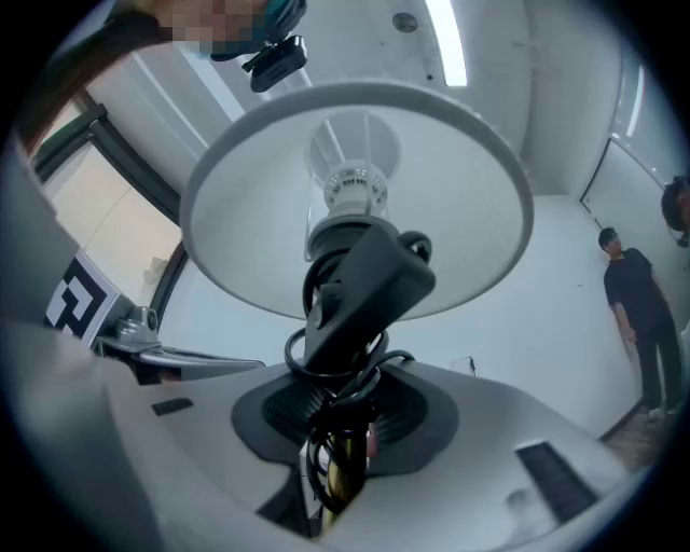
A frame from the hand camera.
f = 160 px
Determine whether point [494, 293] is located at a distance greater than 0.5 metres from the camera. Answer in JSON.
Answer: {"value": true}
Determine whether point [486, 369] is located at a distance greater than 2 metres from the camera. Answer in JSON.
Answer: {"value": false}
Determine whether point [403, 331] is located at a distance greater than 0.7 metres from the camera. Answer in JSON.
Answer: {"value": true}
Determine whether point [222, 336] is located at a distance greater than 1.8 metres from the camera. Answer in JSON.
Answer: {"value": false}
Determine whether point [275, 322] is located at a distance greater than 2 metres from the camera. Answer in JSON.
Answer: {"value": false}
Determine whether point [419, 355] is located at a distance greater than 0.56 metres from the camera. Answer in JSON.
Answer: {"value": true}
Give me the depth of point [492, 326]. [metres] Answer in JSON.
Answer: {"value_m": 0.888}
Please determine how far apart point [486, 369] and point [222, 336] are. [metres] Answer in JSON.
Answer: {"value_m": 1.764}
